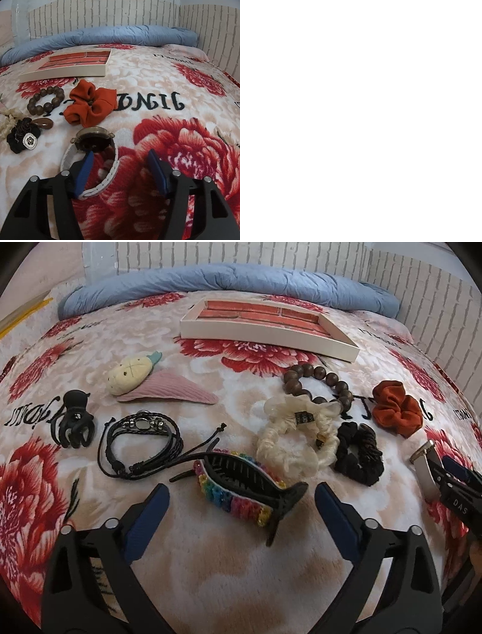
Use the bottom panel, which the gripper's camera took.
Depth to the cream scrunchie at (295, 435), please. Along the camera's viewing axis, the cream scrunchie at (295, 435) is 162 millimeters out.
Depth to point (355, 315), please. Along the camera's viewing axis, point (355, 315) is 704 millimeters out.
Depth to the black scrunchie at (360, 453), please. Along the camera's viewing axis, the black scrunchie at (360, 453) is 136 millimeters out.
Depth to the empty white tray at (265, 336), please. Along the camera's viewing axis, the empty white tray at (265, 336) is 272 millimeters out.
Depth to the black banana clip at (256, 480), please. Along the camera's viewing axis, the black banana clip at (256, 480) is 109 millimeters out.
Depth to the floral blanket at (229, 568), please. Along the camera's viewing axis, the floral blanket at (229, 568) is 88 millimeters out.
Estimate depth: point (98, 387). The camera is separated from point (98, 387) by 188 millimeters.
